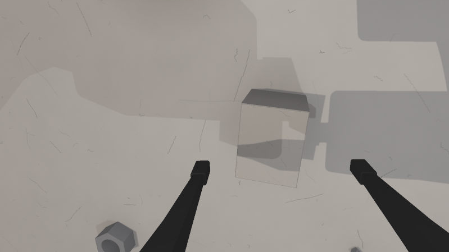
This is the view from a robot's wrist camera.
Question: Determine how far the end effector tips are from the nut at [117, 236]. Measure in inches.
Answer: 8.0 in

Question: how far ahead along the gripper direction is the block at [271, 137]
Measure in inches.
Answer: 0.8 in

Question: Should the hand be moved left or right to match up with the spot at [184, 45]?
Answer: Left

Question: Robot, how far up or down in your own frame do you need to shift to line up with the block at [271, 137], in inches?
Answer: 0.4 in up

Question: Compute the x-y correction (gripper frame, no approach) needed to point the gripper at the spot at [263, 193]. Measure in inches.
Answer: 0.1 in left, then 2.5 in down

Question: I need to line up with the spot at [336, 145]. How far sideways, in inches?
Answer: 2.0 in right

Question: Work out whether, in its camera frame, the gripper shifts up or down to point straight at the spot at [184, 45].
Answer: Up

